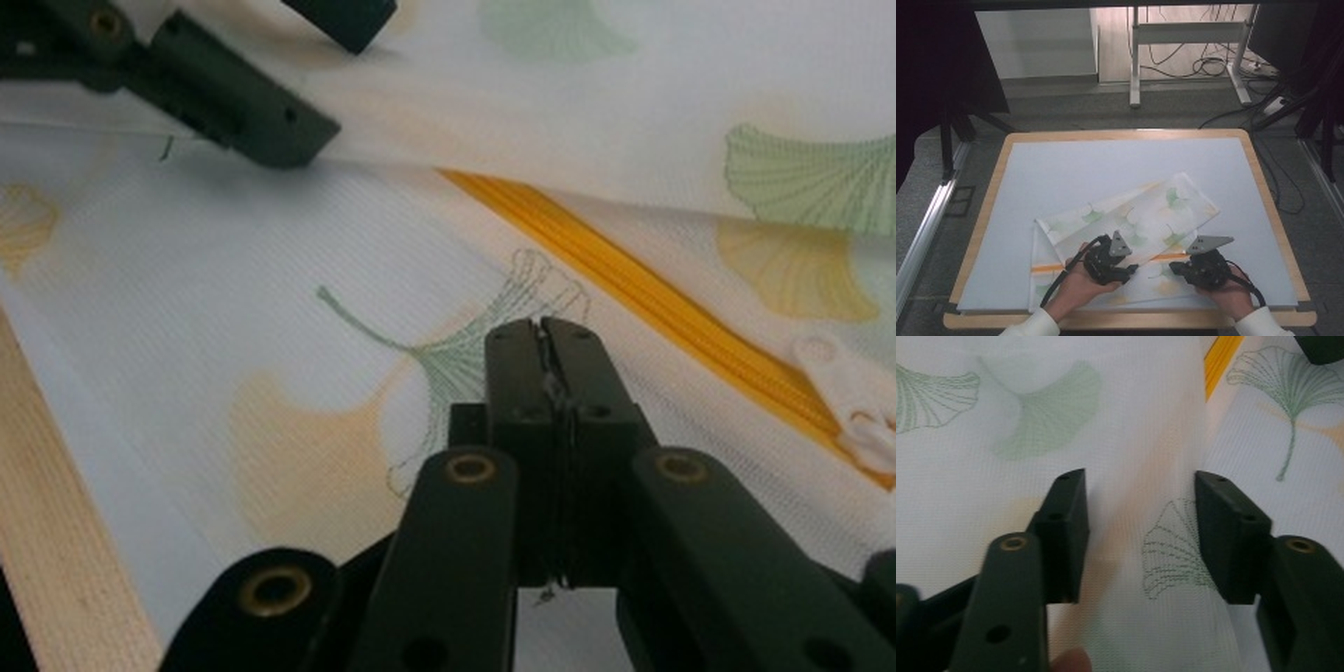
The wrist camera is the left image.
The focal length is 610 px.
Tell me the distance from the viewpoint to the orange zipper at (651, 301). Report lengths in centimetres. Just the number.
12.2
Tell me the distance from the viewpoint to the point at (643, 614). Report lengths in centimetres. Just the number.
6.7
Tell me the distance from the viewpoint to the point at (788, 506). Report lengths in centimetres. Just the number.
10.0
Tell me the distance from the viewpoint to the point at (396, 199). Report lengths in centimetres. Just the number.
14.7
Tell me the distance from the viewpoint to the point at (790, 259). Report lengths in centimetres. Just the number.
11.8
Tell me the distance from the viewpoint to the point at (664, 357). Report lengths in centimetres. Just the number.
11.6
